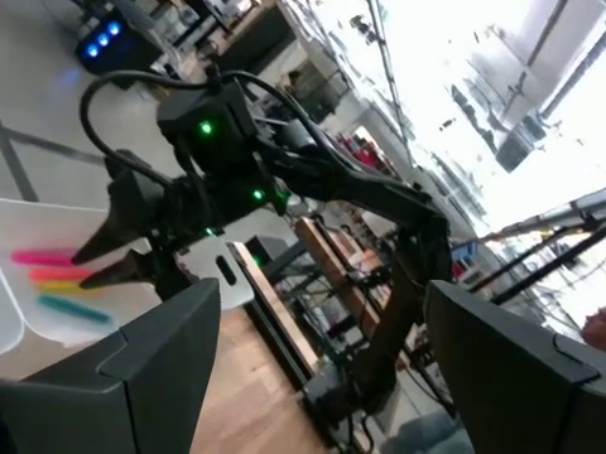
**Tell me the distance from the camera to the pink-capped marker located at (x=51, y=257).**
Approximately 45.1 centimeters.

**How far do I shift left or right to line up with the pink-capped marker located at (x=51, y=257)?**
It comes to 28.0 centimeters left.

